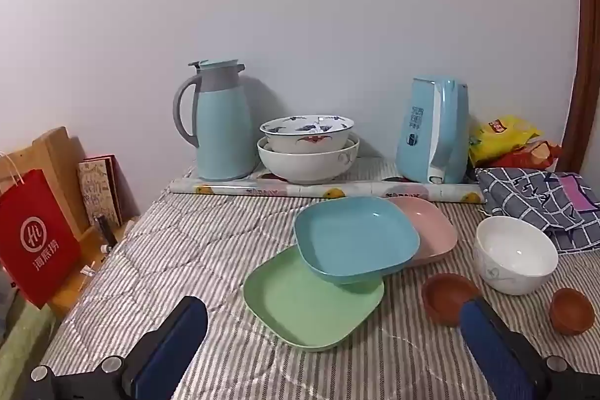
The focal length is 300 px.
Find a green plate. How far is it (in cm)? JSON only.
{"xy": [313, 313], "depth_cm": 32.9}
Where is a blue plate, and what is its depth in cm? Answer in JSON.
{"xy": [349, 240], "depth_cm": 38.3}
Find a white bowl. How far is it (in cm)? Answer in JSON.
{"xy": [516, 256], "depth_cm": 37.4}
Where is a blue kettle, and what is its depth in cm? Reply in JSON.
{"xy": [434, 140], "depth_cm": 50.1}
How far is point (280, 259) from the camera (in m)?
0.376
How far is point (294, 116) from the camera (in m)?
0.638
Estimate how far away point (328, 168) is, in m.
0.515
